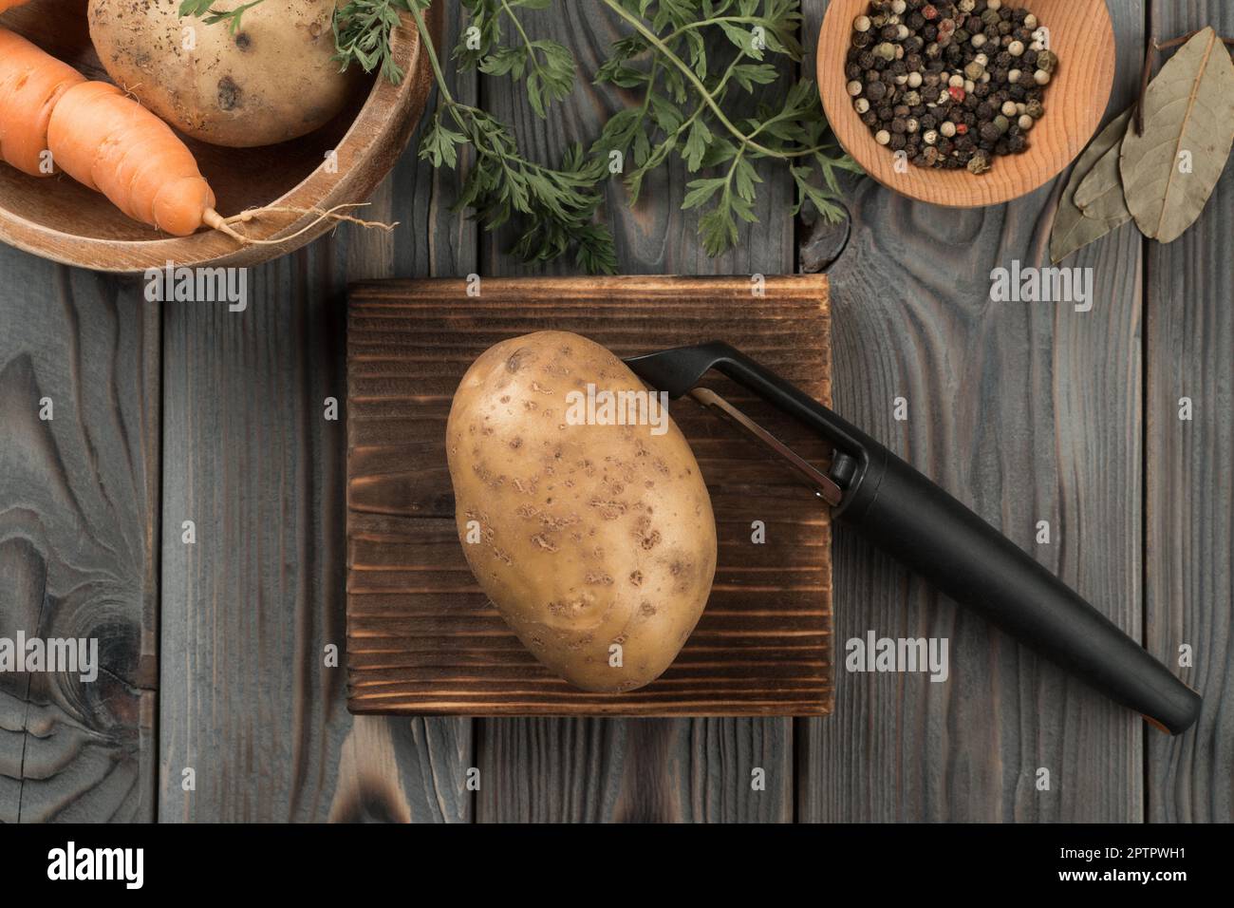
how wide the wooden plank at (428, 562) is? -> roughly 13.8 centimeters
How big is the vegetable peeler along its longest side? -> roughly 18.2 centimeters
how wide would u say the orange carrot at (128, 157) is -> roughly 2.4 centimeters
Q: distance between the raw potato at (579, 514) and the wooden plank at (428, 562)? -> roughly 7.2 centimeters
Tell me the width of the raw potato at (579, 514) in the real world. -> roughly 6.3 centimeters
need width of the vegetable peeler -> roughly 2.3 centimeters
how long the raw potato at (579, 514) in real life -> roughly 9.4 centimeters
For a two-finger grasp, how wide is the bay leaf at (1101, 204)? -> roughly 2.0 centimeters
